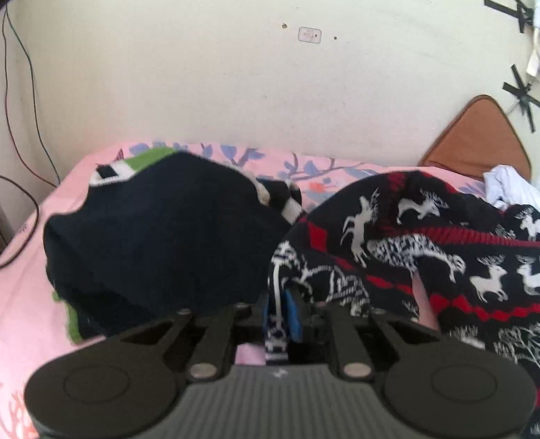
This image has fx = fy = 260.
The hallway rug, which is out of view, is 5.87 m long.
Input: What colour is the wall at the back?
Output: The wall is off-white.
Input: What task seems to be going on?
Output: Handling or folding cloth
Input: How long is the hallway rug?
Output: The hallway rug is 5.87 m long.
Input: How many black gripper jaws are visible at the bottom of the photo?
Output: There are two black gripper jaws.
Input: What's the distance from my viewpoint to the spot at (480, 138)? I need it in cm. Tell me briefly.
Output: 37.1 cm or so.
